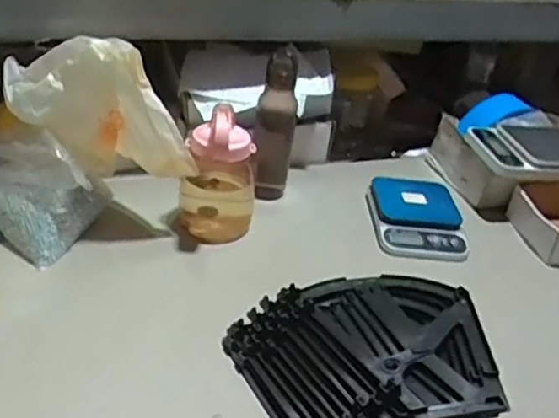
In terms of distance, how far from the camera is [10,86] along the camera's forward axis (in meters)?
0.916

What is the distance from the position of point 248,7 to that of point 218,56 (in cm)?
16.5

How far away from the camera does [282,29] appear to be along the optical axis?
114.1 centimetres

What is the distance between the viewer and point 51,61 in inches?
36.33

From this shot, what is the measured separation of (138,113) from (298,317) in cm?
36.5

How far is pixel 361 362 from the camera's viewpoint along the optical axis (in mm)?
688

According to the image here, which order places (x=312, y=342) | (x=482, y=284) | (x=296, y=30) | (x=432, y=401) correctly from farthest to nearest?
(x=296, y=30) → (x=482, y=284) → (x=312, y=342) → (x=432, y=401)

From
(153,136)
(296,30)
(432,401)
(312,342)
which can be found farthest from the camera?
(296,30)

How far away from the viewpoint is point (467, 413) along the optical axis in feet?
2.036

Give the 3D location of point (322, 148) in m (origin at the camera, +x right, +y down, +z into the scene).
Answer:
(0.087, -0.123, 1.277)

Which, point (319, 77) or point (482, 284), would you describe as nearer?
point (482, 284)

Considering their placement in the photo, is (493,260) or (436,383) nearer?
(436,383)

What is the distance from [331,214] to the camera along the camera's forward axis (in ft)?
3.665

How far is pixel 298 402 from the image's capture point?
69.0 cm

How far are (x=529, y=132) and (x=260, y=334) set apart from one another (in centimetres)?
87.3

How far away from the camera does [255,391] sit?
2.366 ft

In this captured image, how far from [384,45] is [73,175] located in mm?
920

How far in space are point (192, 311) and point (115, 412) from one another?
18.7 cm

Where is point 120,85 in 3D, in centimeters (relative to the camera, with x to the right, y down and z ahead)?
(-22.0, -17.1, 86.2)

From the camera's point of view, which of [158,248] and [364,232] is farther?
[364,232]

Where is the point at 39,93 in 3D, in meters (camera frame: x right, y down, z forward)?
(-0.342, -0.164, 0.886)

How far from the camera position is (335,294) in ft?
2.680

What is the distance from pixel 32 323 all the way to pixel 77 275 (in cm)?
10.8
